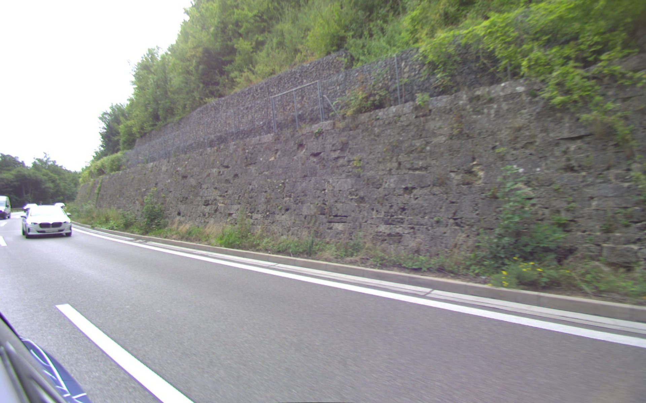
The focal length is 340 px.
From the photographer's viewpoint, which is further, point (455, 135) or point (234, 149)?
point (234, 149)

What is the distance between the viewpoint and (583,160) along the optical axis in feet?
18.6

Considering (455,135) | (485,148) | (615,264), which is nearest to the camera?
(615,264)

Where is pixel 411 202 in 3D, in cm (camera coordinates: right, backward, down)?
(211, -753, 3)

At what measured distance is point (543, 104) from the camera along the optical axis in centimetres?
629

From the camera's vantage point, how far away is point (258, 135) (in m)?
13.4

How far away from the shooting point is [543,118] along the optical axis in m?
6.22

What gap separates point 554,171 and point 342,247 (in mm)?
4579

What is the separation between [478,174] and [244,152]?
332 inches

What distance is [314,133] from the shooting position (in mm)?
10274

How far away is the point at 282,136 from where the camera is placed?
1132cm

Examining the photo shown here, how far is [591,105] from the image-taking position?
577cm

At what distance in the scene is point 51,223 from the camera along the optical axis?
18078mm

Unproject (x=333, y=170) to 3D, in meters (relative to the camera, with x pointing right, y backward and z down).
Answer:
(0.43, -9.35, -0.81)

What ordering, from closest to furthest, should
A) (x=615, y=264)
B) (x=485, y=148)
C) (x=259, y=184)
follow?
(x=615, y=264)
(x=485, y=148)
(x=259, y=184)

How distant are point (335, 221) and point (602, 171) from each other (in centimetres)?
547

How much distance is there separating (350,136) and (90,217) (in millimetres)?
23823

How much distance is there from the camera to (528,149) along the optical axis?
6.25m

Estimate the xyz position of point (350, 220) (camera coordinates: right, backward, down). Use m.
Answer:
(0.83, -8.48, 0.50)

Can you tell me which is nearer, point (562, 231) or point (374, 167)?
point (562, 231)

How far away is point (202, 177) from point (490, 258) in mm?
11705

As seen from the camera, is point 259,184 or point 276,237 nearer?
point 276,237

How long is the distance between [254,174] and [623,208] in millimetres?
9643
